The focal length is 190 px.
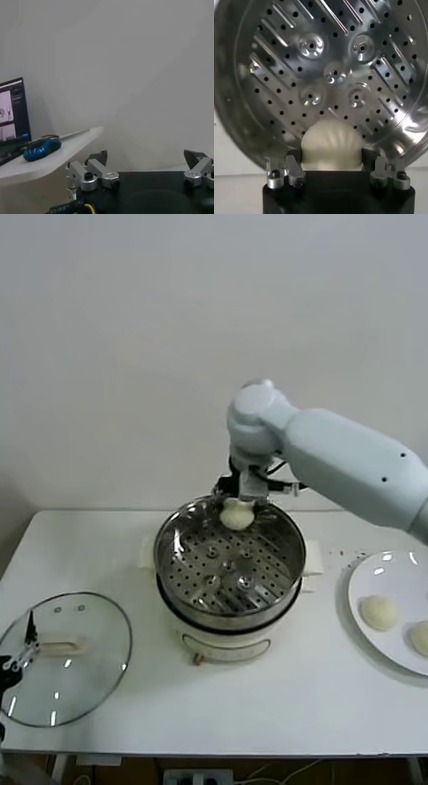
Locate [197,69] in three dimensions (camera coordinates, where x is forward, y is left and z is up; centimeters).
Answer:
(59.2, -29.7, 12.4)

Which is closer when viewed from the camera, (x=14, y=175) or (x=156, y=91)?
(x=14, y=175)

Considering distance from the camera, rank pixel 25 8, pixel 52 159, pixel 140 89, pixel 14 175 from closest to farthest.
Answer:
pixel 14 175, pixel 52 159, pixel 140 89, pixel 25 8

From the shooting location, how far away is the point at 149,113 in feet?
2.21

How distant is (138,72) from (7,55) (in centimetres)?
55.9

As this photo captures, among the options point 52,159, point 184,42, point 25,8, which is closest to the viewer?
point 52,159

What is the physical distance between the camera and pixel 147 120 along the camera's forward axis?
0.68 meters

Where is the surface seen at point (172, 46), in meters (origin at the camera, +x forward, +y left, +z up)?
(0.611, -0.219, 0.200)

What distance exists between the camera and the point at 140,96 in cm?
67.8

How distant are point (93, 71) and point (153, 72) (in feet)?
0.74

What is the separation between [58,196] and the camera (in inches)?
33.55

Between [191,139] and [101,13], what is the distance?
54.7cm

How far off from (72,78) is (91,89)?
0.283 feet

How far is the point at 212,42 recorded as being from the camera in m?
0.56

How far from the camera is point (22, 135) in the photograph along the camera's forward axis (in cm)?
72.9

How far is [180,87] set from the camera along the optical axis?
0.62 metres

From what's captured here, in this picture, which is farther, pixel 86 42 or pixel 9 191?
pixel 9 191

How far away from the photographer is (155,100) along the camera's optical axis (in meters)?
0.66

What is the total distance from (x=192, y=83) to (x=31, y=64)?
631mm

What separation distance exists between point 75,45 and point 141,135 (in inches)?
16.46

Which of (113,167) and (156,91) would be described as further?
(113,167)

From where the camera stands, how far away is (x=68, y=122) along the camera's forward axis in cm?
80.7

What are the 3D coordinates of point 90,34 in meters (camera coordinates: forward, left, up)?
(0.713, 0.058, 0.263)
